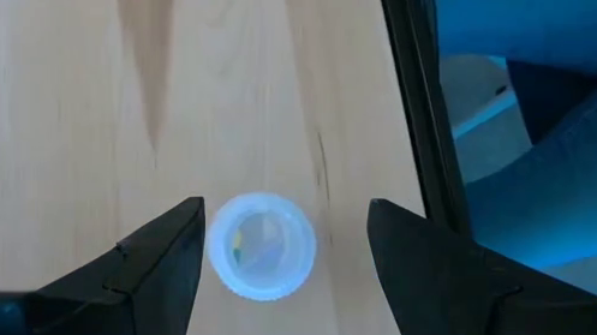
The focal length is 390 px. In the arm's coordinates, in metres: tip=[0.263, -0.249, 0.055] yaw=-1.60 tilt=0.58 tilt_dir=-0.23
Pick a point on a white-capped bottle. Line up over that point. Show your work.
White-capped bottle: at (261, 245)
Going straight down, the gripper lands at: (291, 218)
Error right in the image ≈ -0.008 m
Error up in the image ≈ -0.007 m
Image right, in the arm's axes = (cos(yaw), sin(yaw)) = (cos(-1.60), sin(-1.60)) = (-0.029, -1.000)
Image up, in the arm's axes = (-sin(yaw), cos(yaw)) = (1.000, -0.029)
Move = error right * image right + error up * image up = -0.008 * (-0.029, -1.000) + (-0.007) * (1.000, -0.029) = (-0.007, 0.008) m
Target = tip + move = (0.263, -0.249) + (-0.007, 0.008) = (0.256, -0.241) m
Length of the move = sqrt((-0.007)^2 + 0.008^2) = 0.011 m
Already lined up (within 0.02 m)? 0.011 < 0.02, so yes
